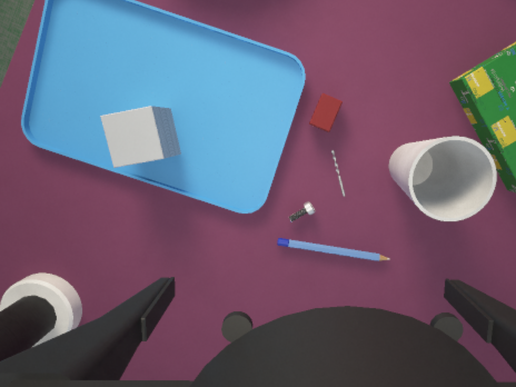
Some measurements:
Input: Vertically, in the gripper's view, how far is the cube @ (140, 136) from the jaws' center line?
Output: Should be 4.4 centimetres up.
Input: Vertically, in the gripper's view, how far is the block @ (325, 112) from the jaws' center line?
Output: Should be 6.7 centimetres up.
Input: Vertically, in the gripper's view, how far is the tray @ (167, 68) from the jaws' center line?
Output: Should be 11.6 centimetres up.
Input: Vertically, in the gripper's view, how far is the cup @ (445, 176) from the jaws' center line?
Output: Should be 0.2 centimetres up.
